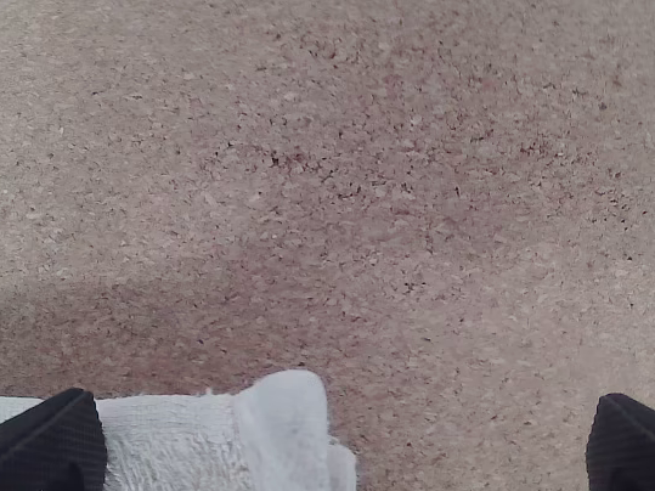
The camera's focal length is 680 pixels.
Query: Say the depth of the spot at (255, 55). [cm] Just the number.
Result: 13.0
Query: How far is the spot at (651, 106) from me, looking through this camera? [cm] Just the number.
Result: 13.2
Query: What's the depth of the spot at (418, 94) in this frame? [cm] Just the number.
Result: 13.1
Query: How far from the camera would you say the spot at (560, 416) is? [cm] Just the number.
Result: 12.8
Query: How far is the spot at (255, 55) located from the spot at (466, 331)? [cm] Just the number.
Result: 6.9
Query: How far is the spot at (287, 259) from me, looking through this camera? [cm] Just the number.
Result: 12.9
Query: What's the camera's distance to the spot at (218, 72)? [cm] Just the number.
Result: 13.0
